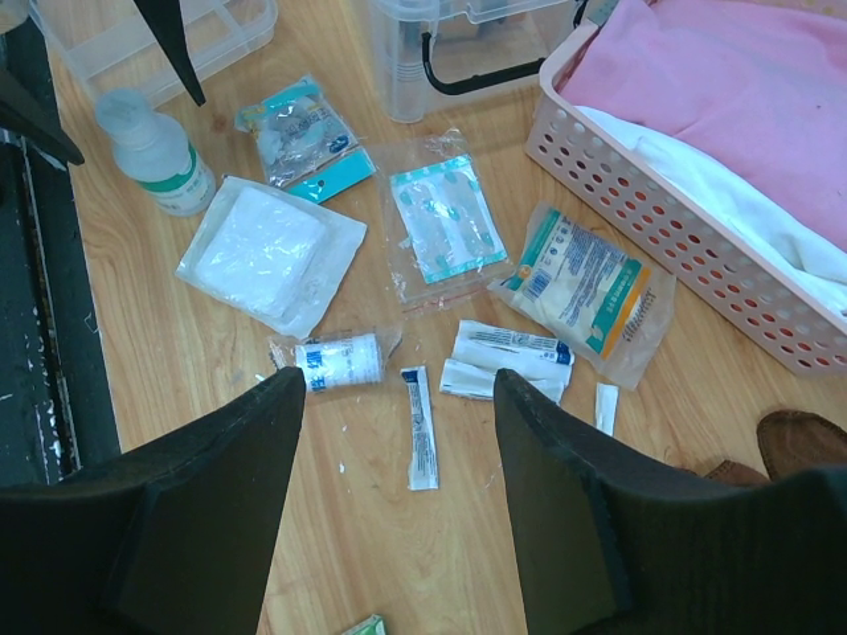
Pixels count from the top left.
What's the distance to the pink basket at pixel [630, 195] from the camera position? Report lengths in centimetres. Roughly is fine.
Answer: Around 35 centimetres.
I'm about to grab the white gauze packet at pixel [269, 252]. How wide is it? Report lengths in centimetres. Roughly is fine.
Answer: Roughly 11 centimetres.
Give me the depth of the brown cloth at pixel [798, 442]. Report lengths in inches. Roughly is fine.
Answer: The depth is 14 inches.
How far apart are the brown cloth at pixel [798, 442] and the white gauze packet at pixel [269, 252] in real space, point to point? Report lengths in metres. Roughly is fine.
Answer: Estimated: 0.39 metres.
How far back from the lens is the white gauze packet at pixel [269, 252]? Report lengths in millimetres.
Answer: I'd estimate 361 millimetres.
